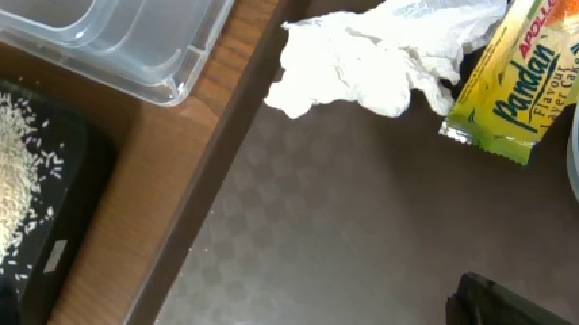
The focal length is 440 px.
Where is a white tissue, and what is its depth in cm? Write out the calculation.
Pixel: (376, 53)
Edge pixels: (265, 102), (494, 26)
Size in the image = sqrt((494 - 265)^2 + (102 - 26)^2) = 241 px
Actual size: about 12.0 cm
Distance from the camera = focal length * actual size / size in the image = 440 * 12.0 / 241 = 21.9 cm
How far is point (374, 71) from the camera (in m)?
0.23
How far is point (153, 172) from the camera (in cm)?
30.0
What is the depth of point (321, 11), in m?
0.28
